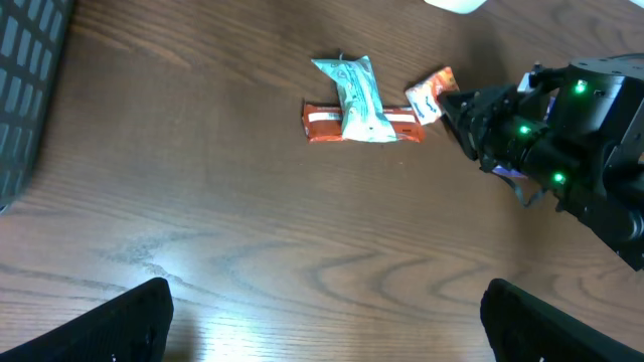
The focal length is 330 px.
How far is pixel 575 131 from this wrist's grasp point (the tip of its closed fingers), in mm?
304

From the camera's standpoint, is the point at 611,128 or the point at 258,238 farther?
the point at 258,238

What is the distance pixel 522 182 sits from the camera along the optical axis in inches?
21.02

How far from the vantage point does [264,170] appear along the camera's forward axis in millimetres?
400

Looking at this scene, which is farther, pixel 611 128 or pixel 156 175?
pixel 156 175

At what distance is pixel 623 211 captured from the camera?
25.3cm

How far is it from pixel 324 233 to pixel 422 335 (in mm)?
218

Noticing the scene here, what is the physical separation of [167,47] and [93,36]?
7.2cm

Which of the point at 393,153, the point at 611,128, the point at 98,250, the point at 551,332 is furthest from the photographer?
the point at 393,153

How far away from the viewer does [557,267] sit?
562mm

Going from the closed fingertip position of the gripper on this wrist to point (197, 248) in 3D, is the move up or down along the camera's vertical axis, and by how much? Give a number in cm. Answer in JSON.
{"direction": "down", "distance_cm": 4.4}

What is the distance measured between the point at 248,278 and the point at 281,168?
0.139 metres

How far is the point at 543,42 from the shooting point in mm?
545

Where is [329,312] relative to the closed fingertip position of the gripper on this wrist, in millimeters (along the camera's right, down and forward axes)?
(8, 138, 334)

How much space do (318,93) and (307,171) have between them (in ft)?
0.335

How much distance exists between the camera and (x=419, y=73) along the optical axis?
1.535 ft

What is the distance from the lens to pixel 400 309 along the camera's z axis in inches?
18.23

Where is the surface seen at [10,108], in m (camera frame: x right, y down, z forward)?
(-0.248, -0.058, 0.256)

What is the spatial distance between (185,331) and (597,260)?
2.288ft

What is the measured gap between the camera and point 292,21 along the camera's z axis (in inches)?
16.08

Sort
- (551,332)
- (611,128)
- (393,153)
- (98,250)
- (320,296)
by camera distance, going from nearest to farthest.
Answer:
(551,332) → (611,128) → (98,250) → (320,296) → (393,153)

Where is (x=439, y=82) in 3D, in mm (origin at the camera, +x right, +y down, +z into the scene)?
(155, -134, 441)

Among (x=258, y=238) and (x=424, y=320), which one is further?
(x=424, y=320)

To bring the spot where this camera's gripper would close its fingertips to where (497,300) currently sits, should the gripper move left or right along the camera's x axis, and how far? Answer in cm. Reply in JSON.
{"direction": "right", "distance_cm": 4.8}

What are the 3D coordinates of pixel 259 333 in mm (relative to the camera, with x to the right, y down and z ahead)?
(-80, 186, 400)

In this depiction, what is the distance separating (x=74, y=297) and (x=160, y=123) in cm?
20.4

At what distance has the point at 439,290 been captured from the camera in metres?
0.483
